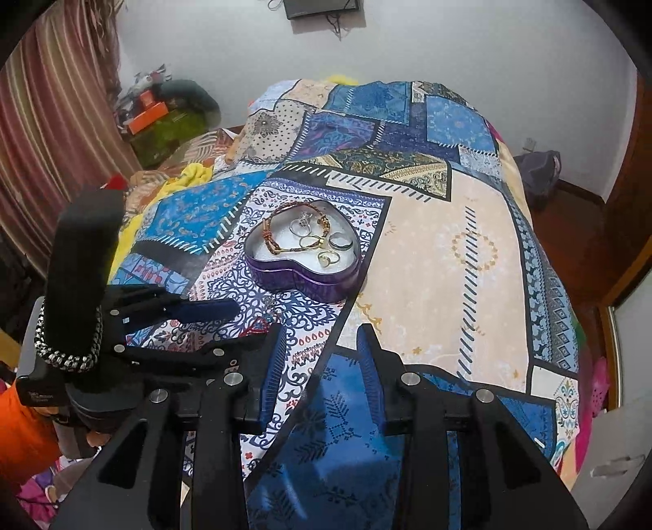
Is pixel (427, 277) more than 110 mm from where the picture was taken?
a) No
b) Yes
b)
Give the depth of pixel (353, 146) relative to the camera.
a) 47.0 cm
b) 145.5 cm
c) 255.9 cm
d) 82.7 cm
a)
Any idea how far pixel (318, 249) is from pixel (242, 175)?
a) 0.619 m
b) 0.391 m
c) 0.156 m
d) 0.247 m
d)
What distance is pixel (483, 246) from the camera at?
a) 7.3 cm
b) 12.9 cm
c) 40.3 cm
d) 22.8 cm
d)
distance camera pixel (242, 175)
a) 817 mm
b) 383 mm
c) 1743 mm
b)
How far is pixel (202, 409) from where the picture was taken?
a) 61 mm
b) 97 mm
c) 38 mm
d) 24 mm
a)
